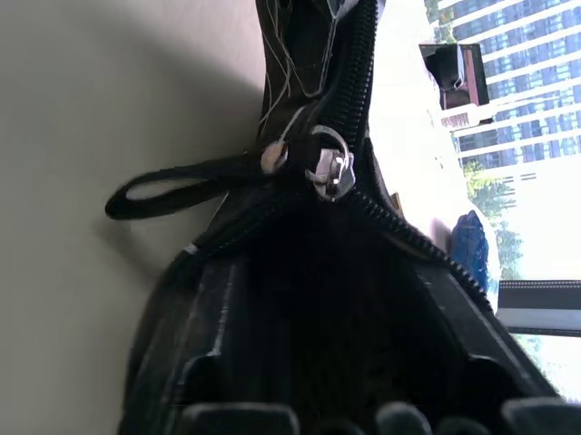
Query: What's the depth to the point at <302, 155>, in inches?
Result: Around 3.1 inches.
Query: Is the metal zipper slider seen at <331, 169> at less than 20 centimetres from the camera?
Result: yes
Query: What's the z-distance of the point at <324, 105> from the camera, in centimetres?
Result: Looks like 7.9 centimetres.
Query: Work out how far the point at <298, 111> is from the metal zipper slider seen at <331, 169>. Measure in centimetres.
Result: About 2.1 centimetres.
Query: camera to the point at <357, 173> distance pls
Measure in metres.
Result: 0.077 metres, roughly.
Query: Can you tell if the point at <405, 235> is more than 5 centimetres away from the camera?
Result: yes
